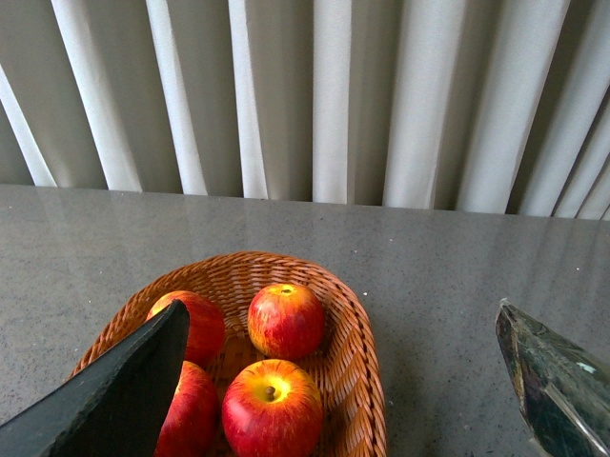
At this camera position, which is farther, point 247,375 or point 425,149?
point 425,149

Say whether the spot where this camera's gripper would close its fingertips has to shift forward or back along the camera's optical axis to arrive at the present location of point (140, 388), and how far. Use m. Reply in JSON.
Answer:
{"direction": "back", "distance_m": 0.025}

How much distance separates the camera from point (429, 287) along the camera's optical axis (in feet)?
1.631

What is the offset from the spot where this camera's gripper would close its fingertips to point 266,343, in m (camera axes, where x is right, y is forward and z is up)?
(-0.043, 0.244, -0.078)

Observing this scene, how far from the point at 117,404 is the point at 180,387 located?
22.1 centimetres

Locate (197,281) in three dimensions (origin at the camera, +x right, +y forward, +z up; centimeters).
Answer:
(-11.6, 41.5, -5.2)

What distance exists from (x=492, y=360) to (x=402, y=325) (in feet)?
0.320

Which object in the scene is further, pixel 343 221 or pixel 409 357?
pixel 343 221

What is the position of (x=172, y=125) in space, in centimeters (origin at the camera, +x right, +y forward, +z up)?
(-22.9, 65.4, 18.8)

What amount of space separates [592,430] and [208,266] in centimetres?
38.7

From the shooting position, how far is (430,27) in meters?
0.520

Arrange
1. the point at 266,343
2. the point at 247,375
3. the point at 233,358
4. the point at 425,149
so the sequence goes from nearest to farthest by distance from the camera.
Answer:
the point at 247,375 < the point at 266,343 < the point at 233,358 < the point at 425,149

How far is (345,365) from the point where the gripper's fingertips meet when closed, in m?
0.253

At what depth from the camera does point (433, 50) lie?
53.5cm

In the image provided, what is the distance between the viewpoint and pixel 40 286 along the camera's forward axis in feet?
1.661

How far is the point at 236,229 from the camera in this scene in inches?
24.60

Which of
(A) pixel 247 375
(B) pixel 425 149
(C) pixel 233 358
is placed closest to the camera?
(A) pixel 247 375

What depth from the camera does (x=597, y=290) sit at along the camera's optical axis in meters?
0.491

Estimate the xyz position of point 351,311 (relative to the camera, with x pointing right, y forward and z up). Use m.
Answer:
(0.043, 0.353, -0.072)

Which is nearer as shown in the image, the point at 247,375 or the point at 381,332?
the point at 247,375

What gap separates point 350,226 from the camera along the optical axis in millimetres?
635

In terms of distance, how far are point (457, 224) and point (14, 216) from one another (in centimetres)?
77.8

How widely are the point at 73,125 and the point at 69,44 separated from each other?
17.3cm

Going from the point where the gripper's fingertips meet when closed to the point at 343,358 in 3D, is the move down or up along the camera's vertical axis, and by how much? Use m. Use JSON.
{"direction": "down", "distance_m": 0.091}

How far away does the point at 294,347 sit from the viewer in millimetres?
343

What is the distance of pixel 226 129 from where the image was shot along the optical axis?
27.15 inches

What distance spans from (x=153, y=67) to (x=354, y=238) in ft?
1.462
